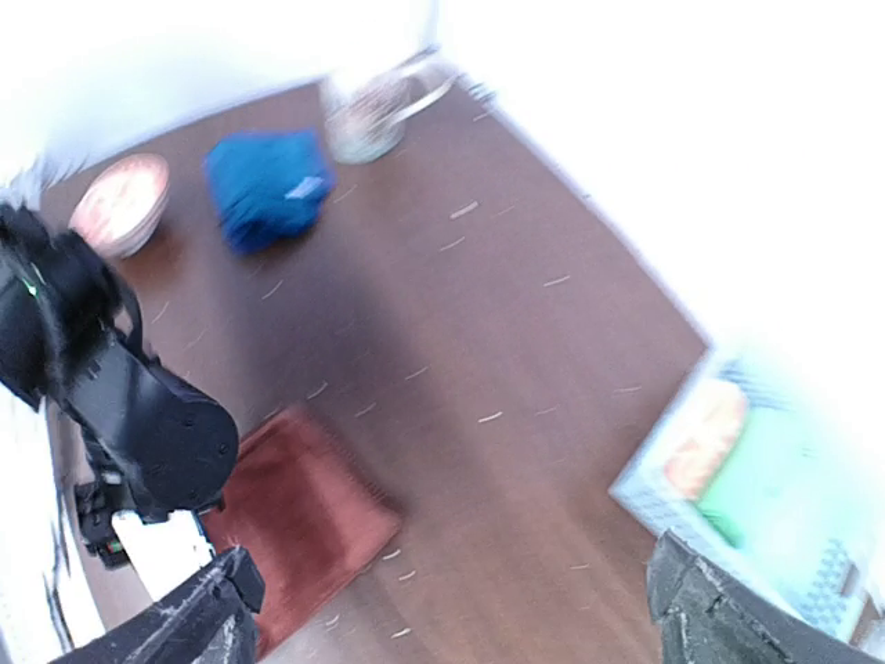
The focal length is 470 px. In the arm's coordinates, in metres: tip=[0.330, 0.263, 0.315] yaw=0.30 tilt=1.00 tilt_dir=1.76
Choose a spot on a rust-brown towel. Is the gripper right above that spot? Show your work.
Rust-brown towel: pixel (311, 524)
Where the gripper would land: (399, 595)
Gap right in the image ~ -0.075 m
Gap up in the image ~ 0.057 m
Image right, in the arm's axes = (cos(yaw), sin(yaw)) = (cos(0.30), sin(0.30)) = (0.955, 0.296)
Image up, in the arm's axes = (-sin(yaw), cos(yaw)) = (-0.296, 0.955)
Move = gap right * image right + gap up * image up = -0.075 * (0.955, 0.296) + 0.057 * (-0.296, 0.955) = (-0.088, 0.032) m
Target = tip + move = (0.330, 0.263) + (-0.088, 0.032) = (0.242, 0.295) m
Length of the move = sqrt((-0.088)**2 + 0.032**2) = 0.094 m
Lined up (within 0.02 m)? 0.094 >= 0.02, so no
